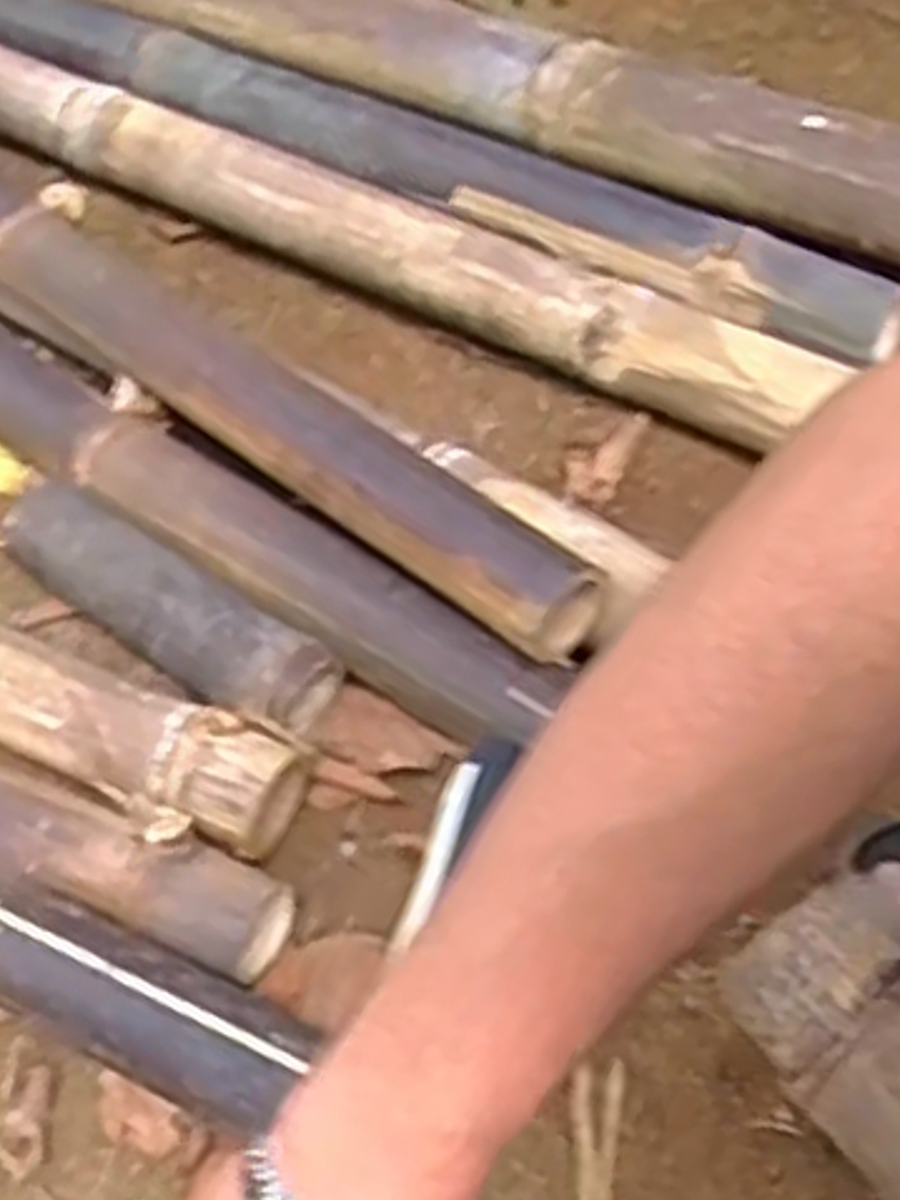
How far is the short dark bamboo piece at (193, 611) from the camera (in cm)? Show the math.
Edges: (8, 512), (323, 716)
Actual size ≈ 22.7 cm
Size in pixels = √((323 − 8)² + (716 − 512)²) = 375 px
Focal length ≈ 1510 px
Depth = focal length × actual size ÷ size in pixels = 1510 × 22.7 ÷ 375 = 91.4 cm
